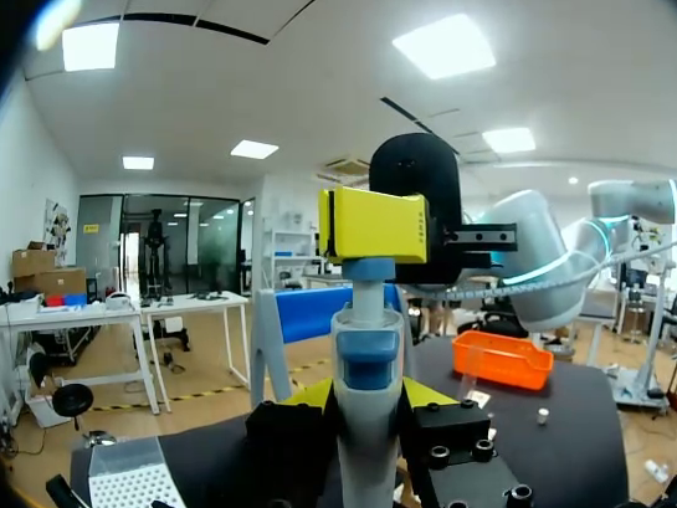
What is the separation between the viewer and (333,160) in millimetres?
4198

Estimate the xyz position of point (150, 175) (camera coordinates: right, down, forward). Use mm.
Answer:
(-3821, -1676, 4192)

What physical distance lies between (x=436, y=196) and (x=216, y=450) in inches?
18.66

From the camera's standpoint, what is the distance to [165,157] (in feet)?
11.340

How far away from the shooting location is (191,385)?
1741 millimetres

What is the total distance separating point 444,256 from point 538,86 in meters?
2.555

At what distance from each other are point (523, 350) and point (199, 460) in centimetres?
83.9

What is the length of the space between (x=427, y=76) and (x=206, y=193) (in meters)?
5.017

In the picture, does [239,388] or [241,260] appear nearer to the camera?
[239,388]

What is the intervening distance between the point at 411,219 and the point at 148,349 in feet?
10.852

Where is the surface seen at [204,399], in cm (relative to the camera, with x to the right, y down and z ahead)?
(-104.4, 104.5, 157.8)

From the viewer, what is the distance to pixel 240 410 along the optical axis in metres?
1.502

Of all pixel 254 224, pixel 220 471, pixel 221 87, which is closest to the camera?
pixel 220 471

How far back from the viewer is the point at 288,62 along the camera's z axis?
69.31 inches

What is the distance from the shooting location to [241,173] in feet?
15.698

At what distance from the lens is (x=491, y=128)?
2468mm

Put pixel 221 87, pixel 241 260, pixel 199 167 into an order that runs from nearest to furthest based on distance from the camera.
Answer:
pixel 221 87
pixel 199 167
pixel 241 260

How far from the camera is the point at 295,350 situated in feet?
9.038

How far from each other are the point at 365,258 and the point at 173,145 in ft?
13.963

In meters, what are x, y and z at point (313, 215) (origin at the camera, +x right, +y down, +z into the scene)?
(-0.520, -0.802, 5.449)

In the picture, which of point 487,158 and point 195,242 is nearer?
point 487,158

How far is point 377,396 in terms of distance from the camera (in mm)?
87

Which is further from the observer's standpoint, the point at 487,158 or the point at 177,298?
the point at 487,158
